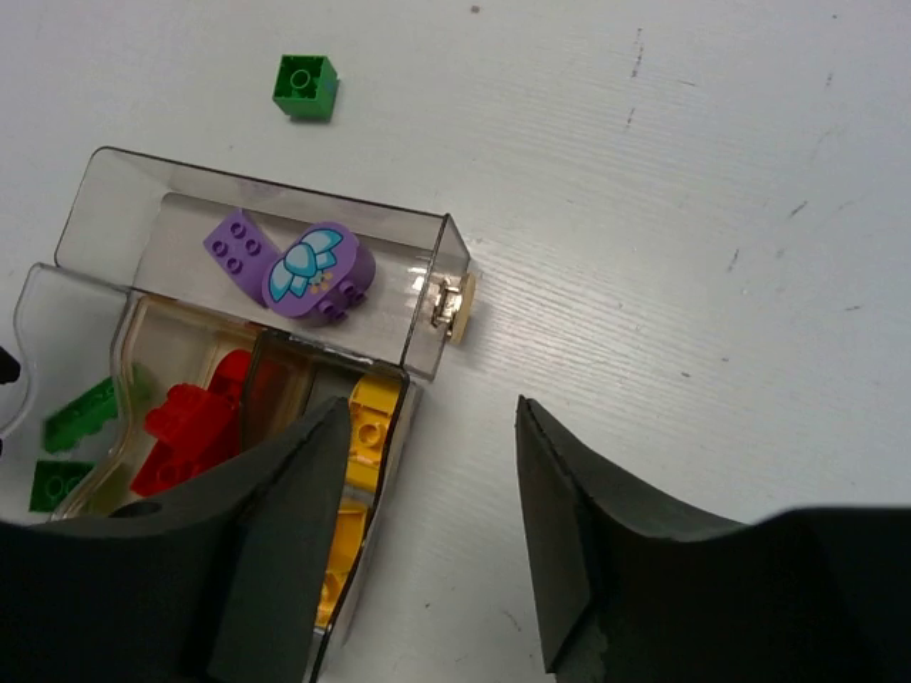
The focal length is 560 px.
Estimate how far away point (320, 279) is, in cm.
31.5
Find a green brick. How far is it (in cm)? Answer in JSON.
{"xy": [308, 78], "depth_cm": 35.3}
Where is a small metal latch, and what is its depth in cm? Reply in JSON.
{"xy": [453, 299], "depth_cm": 29.5}
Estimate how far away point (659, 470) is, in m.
0.296
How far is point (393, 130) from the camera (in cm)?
35.9
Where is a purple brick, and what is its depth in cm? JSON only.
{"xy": [238, 245], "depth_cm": 34.5}
